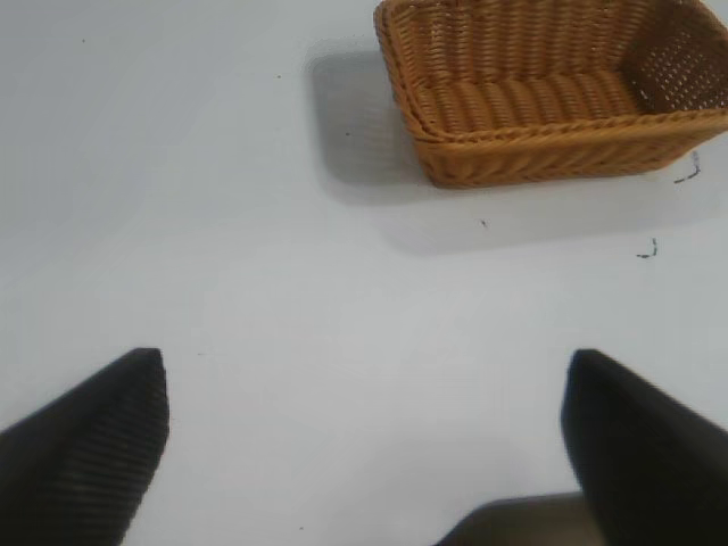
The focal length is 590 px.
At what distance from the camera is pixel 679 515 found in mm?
84

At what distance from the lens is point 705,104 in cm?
43.7

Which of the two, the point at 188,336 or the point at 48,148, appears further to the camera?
the point at 48,148

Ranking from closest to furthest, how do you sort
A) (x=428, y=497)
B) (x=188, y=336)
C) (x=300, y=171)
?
1. (x=428, y=497)
2. (x=188, y=336)
3. (x=300, y=171)

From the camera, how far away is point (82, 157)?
453 millimetres

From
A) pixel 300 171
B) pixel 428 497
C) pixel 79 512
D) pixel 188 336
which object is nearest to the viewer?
pixel 79 512

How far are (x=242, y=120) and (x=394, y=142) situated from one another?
0.125 meters

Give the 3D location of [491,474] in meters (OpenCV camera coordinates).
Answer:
(0.065, 0.118, 0.320)

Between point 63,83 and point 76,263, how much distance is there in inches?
7.53

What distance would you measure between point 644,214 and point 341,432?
0.271 metres

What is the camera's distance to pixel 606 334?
1.223ft

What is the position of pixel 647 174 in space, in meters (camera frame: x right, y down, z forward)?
(0.212, -0.064, 0.454)

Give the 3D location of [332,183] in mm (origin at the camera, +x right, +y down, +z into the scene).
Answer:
(-29, -56, 444)

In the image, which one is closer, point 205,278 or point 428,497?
point 428,497

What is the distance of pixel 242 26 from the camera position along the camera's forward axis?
55.1 cm

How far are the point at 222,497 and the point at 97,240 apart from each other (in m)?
0.203

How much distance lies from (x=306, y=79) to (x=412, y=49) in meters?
0.098

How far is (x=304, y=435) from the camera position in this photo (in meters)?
0.332

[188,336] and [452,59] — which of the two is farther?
[452,59]

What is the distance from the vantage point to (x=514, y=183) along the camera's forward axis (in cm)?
44.2

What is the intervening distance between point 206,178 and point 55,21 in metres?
0.251

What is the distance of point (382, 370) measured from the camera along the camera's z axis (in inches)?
13.99

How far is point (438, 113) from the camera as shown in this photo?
1.588ft
